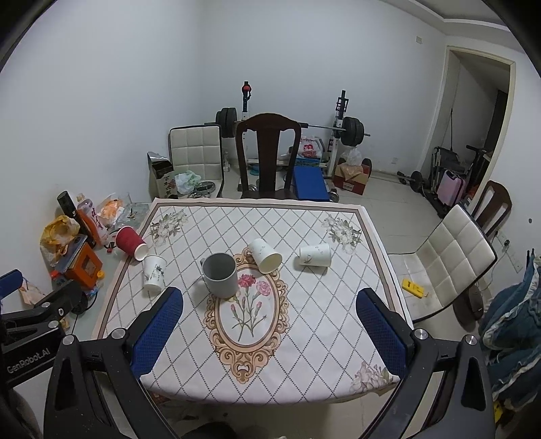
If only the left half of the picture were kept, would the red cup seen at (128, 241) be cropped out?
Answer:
no
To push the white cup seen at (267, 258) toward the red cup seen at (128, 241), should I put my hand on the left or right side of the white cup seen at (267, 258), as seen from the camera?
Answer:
right
